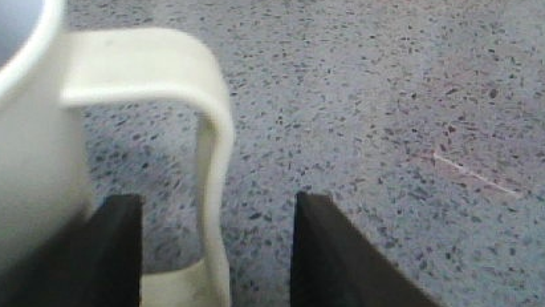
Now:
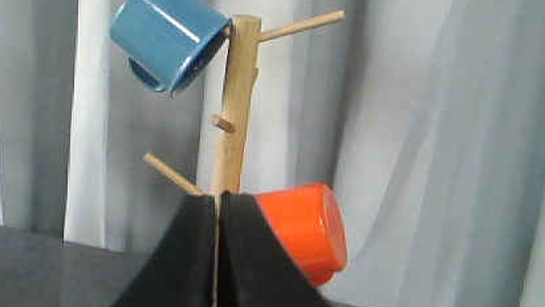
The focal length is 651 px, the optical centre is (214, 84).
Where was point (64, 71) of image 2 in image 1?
out of view
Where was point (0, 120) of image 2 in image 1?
out of view
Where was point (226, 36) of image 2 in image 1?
out of view
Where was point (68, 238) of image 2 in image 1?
out of view
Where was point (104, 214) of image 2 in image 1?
out of view
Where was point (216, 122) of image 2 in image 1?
out of view
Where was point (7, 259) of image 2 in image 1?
out of view
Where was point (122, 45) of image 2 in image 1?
out of view
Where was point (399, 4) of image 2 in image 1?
out of view
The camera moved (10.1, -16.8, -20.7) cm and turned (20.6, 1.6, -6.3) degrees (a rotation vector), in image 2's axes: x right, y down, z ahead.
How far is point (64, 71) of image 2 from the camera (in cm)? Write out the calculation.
In image 1: out of view, so can't triangulate
Depth ~ 67.1 cm
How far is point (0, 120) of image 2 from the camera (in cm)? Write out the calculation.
In image 1: out of view, so can't triangulate
Depth ~ 67.8 cm
